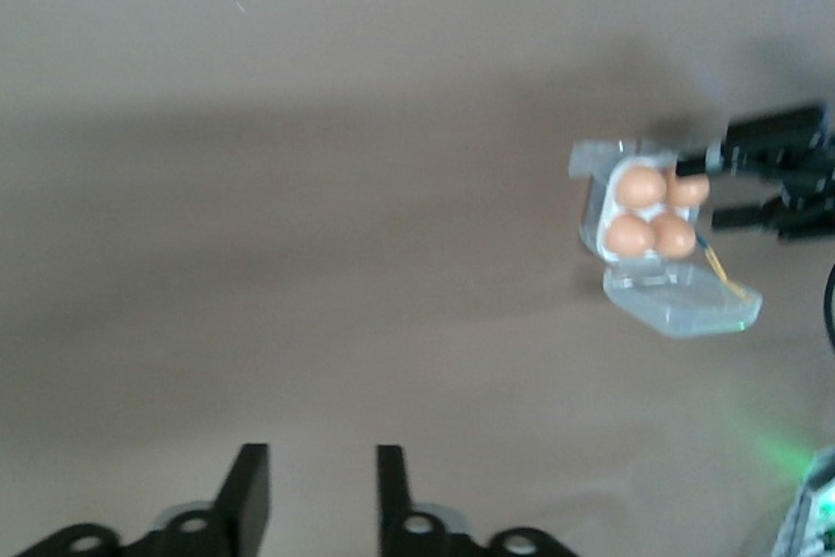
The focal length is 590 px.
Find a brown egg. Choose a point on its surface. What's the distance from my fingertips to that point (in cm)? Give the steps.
Where the fingertips would meet: at (321, 478), depth ≈ 16.4 cm
Brown egg: at (629, 237), depth ≈ 51.7 cm
Forward = object depth - fingertip depth = 51.7 - 16.4 = 35.3 cm
Right of the fingertips ≈ 25.2 cm
Down from the fingertips ≈ -8.1 cm
Total distance = sqrt(forward^2 + right^2 + down^2) = sqrt(35.3^2 + 25.2^2 + (-8.1)^2) = 44.1 cm
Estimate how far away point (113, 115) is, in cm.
40.9
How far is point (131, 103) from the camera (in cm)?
41.0
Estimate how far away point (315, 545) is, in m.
0.636
